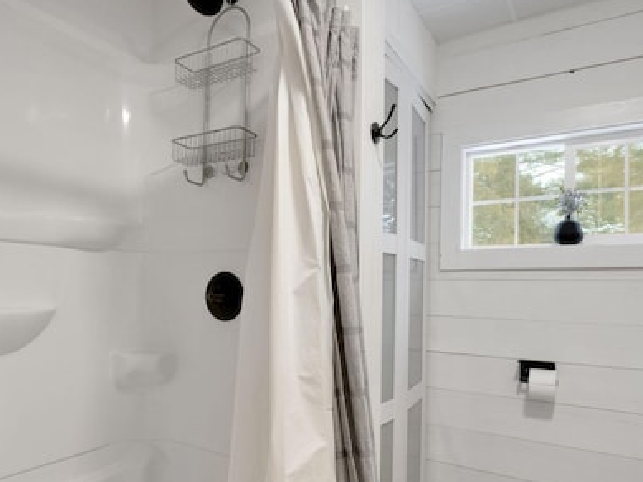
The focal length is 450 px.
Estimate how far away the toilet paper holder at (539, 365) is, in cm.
196.5
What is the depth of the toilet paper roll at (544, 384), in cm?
189.1
